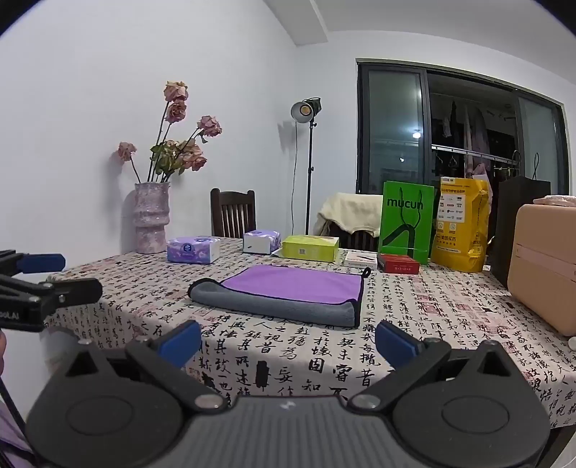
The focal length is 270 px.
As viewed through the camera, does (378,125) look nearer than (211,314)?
No

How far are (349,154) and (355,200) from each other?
72.4 cm

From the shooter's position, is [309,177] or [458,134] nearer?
[309,177]

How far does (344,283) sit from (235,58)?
1.500 metres

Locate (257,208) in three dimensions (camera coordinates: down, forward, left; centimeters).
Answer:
(-35.1, 182.1, 21.7)

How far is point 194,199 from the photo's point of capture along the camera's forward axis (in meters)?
1.183

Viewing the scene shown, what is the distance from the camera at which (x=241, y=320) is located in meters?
0.404

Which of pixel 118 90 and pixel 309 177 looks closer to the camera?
pixel 118 90

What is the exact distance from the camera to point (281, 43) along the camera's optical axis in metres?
1.780

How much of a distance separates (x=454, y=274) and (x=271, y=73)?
6.272 ft

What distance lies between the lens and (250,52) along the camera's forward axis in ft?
4.527

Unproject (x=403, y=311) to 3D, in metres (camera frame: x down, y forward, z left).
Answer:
(0.095, 0.451, -0.209)

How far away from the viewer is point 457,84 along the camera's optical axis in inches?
73.82

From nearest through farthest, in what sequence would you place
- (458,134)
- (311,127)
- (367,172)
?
1. (311,127)
2. (367,172)
3. (458,134)

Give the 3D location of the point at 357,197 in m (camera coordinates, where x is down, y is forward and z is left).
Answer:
(-0.414, 1.708, -0.456)

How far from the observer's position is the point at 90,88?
53.5cm

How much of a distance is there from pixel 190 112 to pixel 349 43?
1.976 m

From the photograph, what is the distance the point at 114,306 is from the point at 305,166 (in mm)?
1989

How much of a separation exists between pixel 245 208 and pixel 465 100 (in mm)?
3347

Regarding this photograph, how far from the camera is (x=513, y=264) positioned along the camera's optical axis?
1.589ft

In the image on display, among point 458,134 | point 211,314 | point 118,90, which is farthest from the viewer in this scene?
point 458,134

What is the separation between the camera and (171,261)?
0.722m

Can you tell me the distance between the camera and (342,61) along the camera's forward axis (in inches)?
78.85
